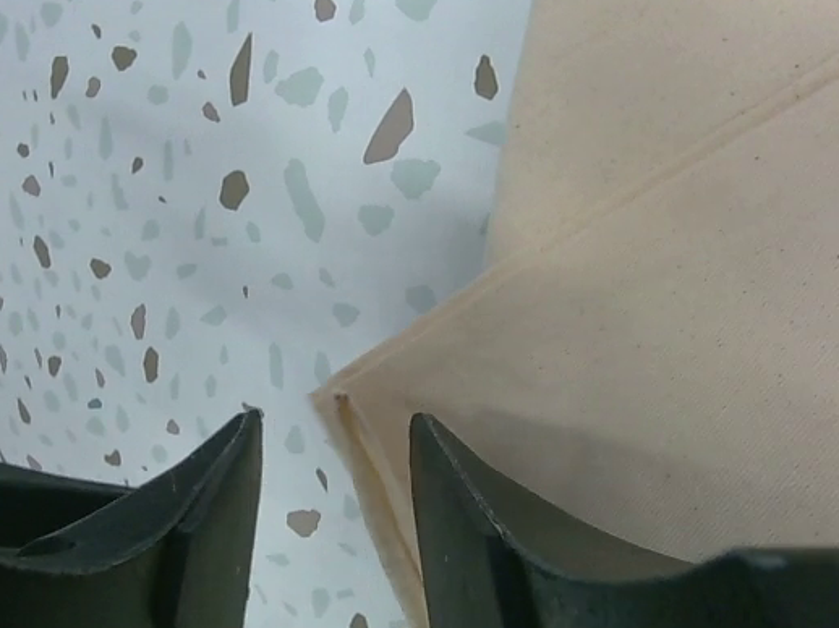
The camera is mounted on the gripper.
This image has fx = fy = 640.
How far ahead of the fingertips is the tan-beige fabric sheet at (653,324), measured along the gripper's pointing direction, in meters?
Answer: About 0.015 meters.
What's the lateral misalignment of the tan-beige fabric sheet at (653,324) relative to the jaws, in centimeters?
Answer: I'd say 7.2 centimeters to the right.
